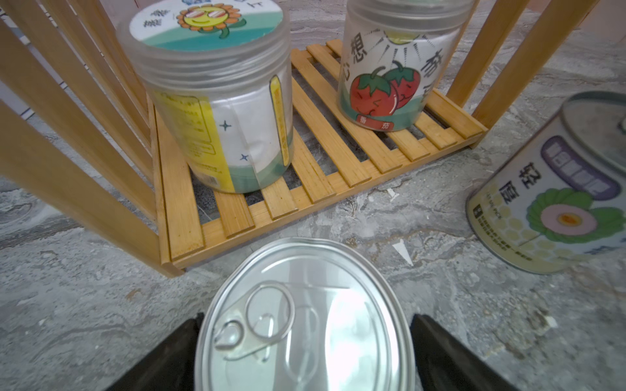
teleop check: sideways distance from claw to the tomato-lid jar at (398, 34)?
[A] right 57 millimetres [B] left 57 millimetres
A
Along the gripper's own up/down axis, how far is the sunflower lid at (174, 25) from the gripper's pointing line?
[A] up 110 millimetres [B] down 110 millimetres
A
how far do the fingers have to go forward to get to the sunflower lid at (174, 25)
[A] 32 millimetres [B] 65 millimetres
B
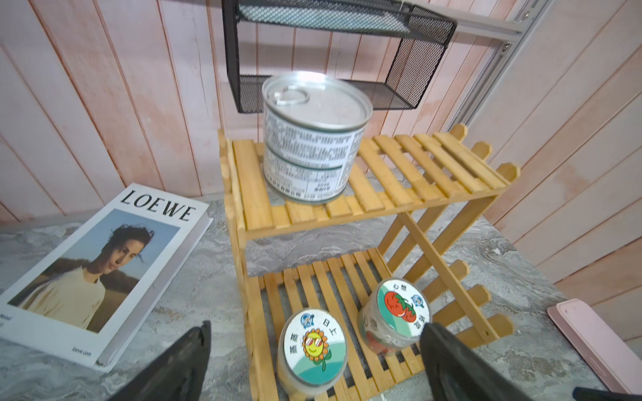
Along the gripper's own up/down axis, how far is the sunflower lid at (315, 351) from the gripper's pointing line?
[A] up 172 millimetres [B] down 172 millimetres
B
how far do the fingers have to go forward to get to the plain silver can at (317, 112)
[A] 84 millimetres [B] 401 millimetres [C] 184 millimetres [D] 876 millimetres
A
